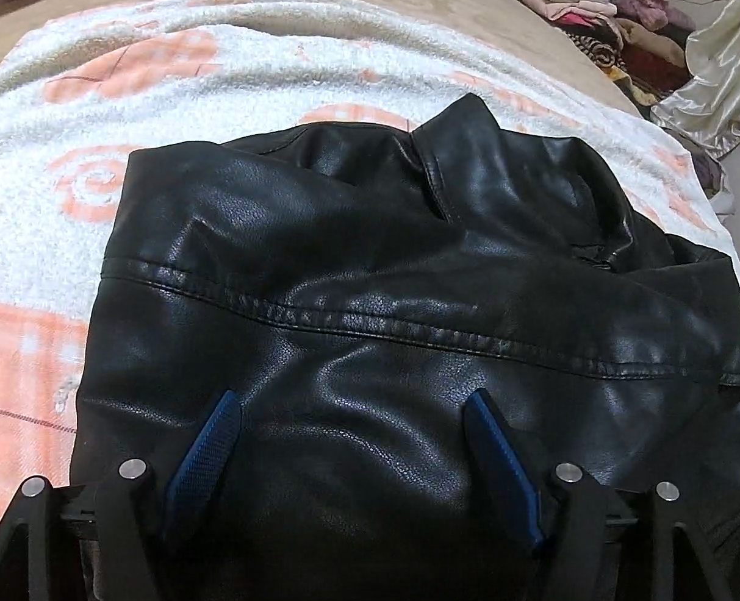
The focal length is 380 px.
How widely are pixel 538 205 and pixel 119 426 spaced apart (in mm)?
225

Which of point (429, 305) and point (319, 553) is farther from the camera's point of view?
point (429, 305)

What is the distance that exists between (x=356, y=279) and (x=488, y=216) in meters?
0.080

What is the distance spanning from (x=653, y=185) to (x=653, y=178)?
24 millimetres

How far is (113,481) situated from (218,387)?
0.051 metres

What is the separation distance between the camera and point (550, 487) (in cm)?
6.9

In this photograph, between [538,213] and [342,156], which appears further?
[538,213]

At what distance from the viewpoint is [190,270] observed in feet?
0.361

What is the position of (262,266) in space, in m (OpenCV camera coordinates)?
(-0.037, -0.012, 0.124)

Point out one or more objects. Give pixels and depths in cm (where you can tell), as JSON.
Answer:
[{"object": "black jacket", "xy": [413, 342], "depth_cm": 13.2}, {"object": "white-and-orange blanket", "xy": [16, 232]}]

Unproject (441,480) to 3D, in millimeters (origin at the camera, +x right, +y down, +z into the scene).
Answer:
(23, 56, 107)

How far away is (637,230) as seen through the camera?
0.746ft

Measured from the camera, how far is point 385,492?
10.2cm

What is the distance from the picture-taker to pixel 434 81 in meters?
0.274

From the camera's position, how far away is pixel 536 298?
0.147 m

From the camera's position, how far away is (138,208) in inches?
4.46

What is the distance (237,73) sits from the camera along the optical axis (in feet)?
0.683

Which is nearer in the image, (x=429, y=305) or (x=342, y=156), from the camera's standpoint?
(x=429, y=305)
